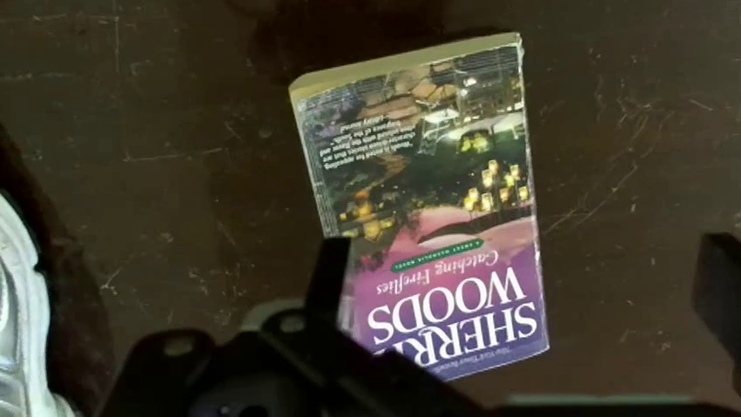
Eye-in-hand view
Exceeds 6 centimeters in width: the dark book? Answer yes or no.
yes
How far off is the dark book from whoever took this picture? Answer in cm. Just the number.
29.5
